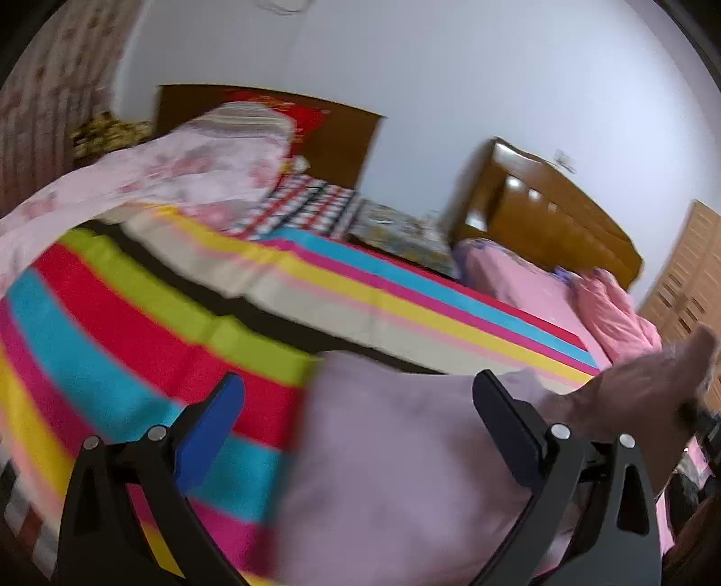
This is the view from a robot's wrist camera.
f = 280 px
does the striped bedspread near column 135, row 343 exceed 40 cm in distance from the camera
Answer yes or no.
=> no
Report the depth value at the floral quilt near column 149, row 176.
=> Somewhere near 81.2 cm.
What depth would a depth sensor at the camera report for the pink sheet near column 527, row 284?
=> The depth is 105.1 cm.
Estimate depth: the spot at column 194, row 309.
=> 26.3 cm.
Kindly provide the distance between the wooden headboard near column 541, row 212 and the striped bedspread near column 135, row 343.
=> roughly 177.2 cm
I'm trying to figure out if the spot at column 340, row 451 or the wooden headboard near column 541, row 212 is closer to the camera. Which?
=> the spot at column 340, row 451
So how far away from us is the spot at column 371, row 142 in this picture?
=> About 132.9 cm.
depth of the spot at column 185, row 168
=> The camera is 88.3 cm from the spot at column 185, row 168.
